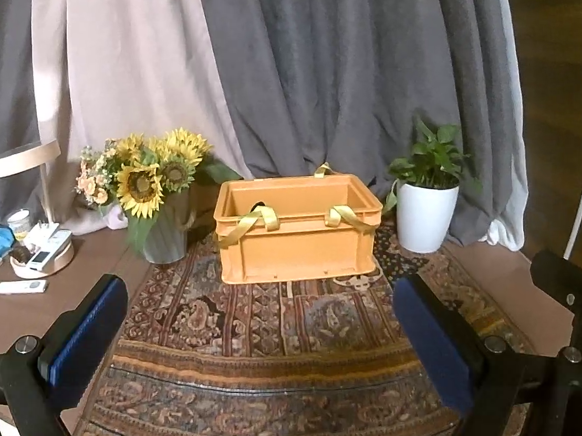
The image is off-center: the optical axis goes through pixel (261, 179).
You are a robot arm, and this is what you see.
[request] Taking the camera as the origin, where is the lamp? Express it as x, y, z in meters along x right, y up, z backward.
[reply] [-0.477, 0.041, -0.535]
